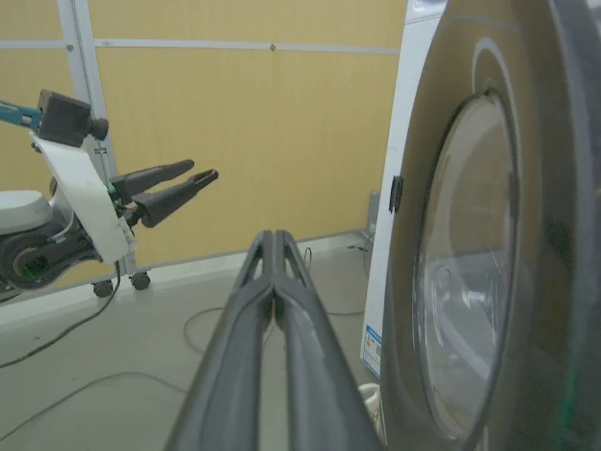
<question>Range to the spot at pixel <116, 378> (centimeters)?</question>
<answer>Looks like 70.0 centimeters.</answer>
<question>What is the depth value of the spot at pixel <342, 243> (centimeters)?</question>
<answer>I'd say 135.0 centimeters.</answer>
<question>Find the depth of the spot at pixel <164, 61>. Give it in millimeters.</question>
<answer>Close to 802 millimeters.</answer>
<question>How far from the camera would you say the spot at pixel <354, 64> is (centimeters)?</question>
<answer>106.2 centimeters or so.</answer>
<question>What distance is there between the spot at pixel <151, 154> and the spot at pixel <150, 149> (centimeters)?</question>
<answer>Around 1.5 centimeters.</answer>
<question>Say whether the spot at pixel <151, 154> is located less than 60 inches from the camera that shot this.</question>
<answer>yes</answer>
